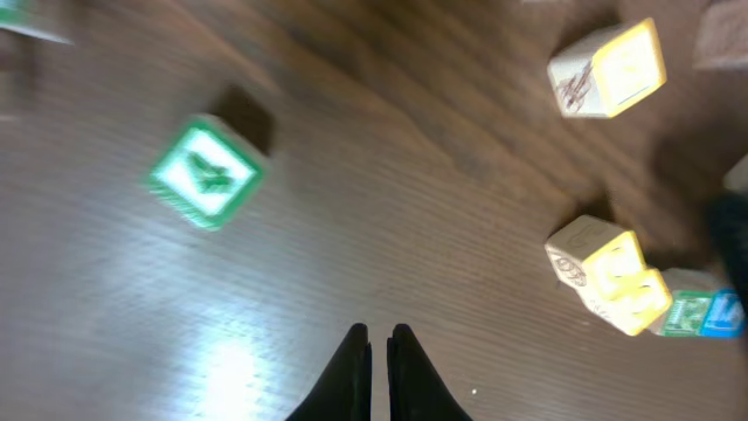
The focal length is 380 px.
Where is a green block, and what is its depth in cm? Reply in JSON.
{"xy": [206, 177], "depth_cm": 13.1}
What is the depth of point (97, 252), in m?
0.155
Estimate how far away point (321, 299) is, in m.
0.186
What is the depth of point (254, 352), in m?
0.184
